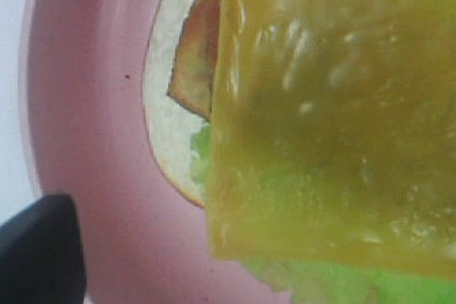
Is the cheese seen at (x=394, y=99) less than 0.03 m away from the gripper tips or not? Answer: no
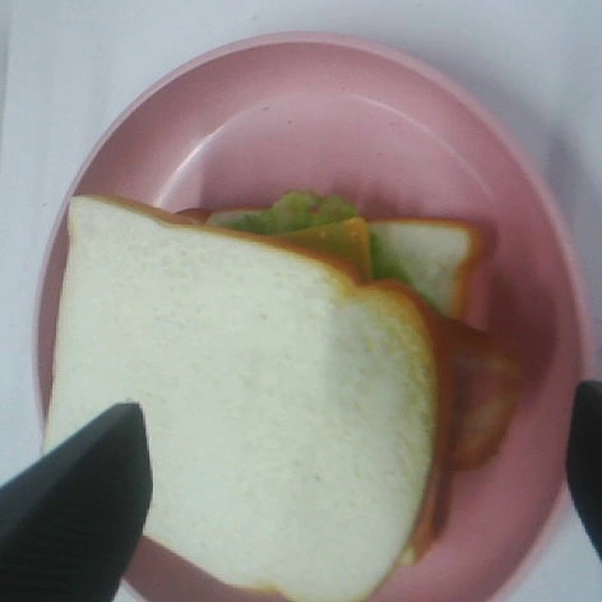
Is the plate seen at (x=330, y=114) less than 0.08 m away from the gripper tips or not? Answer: no
